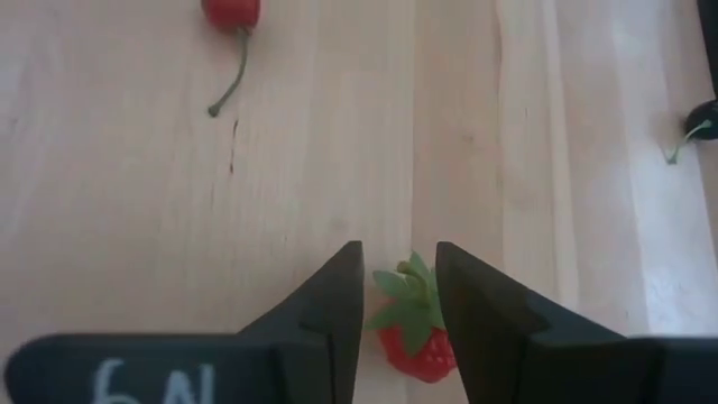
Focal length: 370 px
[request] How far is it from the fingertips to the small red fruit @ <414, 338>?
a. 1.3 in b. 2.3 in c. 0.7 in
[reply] a
